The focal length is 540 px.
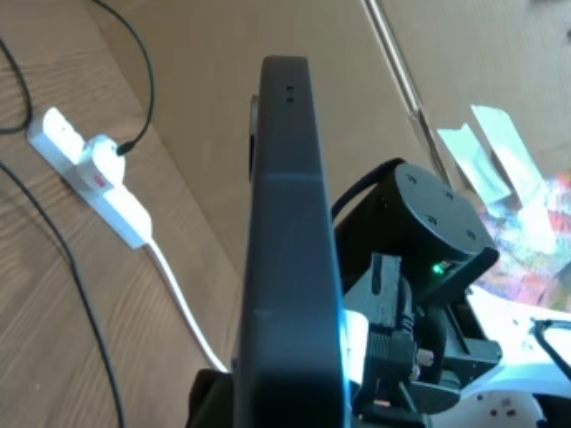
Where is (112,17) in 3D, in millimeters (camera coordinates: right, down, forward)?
(-296, -335, 901)

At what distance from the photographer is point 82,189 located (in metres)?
0.612

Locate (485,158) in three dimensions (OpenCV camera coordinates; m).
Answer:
(0.351, -0.098, 0.972)

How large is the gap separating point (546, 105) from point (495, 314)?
2.299 ft

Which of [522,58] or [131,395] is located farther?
[522,58]

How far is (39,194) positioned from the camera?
0.544 meters

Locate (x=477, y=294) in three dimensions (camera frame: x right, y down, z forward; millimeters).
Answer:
(126, 53, 364)

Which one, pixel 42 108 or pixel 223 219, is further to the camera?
pixel 223 219

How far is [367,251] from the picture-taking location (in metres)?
0.252

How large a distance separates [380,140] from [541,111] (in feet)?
0.902

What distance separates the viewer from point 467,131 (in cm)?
95.6

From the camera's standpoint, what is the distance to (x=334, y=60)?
91.4cm

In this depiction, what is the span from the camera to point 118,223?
25.87 inches

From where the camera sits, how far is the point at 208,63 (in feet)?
3.007

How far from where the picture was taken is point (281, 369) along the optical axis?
0.185ft

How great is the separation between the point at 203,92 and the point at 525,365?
2.352ft

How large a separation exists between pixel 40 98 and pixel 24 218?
190 mm

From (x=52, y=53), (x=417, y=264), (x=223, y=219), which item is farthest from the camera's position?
(x=223, y=219)

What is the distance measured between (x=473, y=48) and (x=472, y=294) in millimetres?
667

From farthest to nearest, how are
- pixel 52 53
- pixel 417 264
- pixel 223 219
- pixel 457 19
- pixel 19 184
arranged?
1. pixel 223 219
2. pixel 457 19
3. pixel 52 53
4. pixel 19 184
5. pixel 417 264

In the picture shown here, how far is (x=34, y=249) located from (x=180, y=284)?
11.64 inches

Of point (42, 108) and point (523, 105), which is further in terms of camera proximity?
point (523, 105)

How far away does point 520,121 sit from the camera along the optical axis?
95.0cm
